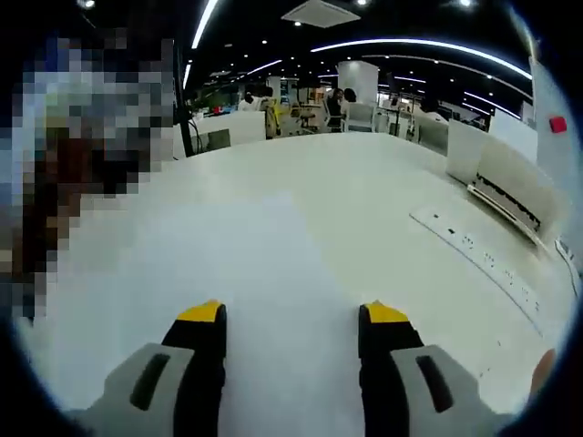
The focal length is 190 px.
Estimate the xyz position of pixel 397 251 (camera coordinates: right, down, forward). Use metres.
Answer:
(0.104, 0.031, 0.167)

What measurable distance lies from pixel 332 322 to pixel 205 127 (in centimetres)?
187.5

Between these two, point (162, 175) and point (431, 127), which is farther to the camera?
point (431, 127)

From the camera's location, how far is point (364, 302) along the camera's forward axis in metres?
0.126

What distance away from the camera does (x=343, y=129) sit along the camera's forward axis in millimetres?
2727

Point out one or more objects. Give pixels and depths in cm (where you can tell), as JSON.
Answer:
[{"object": "white printer-like box", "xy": [510, 183]}, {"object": "flat sheet", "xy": [246, 264], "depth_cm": 15.9}, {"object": "white table", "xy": [358, 219], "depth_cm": 21.1}, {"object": "white keyboard", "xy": [483, 264]}]

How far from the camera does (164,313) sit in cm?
11.2

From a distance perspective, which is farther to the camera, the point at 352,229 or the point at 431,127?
the point at 431,127

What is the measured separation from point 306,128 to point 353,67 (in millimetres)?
3221

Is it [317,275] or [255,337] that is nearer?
[255,337]

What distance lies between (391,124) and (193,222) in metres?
3.626

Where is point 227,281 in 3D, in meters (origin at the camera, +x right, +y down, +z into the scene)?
(-0.052, 0.049, 0.143)

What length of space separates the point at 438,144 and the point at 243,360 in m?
2.374

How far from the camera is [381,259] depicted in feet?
0.528

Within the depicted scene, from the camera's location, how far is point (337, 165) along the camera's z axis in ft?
1.167

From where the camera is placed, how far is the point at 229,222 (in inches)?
8.13

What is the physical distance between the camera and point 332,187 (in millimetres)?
277

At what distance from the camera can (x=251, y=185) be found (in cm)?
28.2
